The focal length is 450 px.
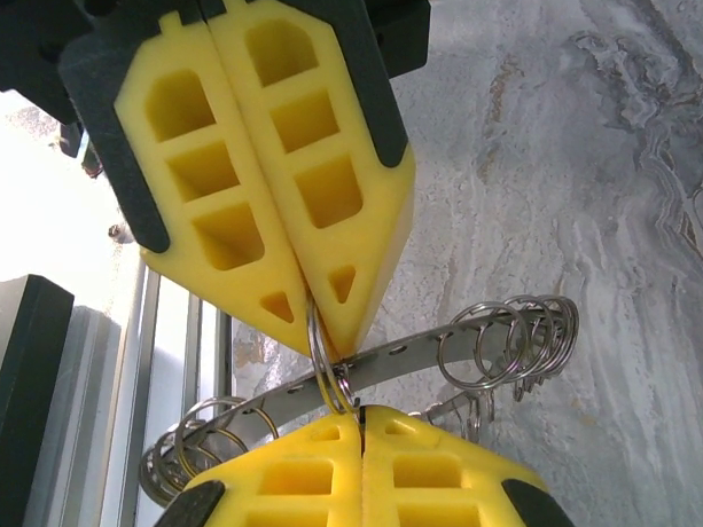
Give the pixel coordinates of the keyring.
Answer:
[416,345]

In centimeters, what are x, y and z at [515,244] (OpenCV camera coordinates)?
(9.3, -1.1, 25.3)

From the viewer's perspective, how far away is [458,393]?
8.56 inches

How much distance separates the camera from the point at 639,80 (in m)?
0.30

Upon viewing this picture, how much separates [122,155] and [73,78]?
0.049ft

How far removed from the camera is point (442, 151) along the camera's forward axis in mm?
297

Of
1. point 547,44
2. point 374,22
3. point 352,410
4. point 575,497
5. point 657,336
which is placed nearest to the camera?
point 352,410

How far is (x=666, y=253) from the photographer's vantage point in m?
0.23

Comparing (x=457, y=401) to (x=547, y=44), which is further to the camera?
(x=547, y=44)

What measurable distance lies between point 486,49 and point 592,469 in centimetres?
29.4

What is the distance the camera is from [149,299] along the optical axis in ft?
0.92

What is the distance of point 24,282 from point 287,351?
154mm

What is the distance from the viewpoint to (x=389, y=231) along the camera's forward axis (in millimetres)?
79

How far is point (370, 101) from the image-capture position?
0.250ft

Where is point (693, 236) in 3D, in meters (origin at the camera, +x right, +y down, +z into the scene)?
(0.184, -0.014, 0.236)

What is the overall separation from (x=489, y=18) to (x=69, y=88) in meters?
0.37

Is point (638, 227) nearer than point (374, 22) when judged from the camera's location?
No

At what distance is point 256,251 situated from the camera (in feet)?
0.29
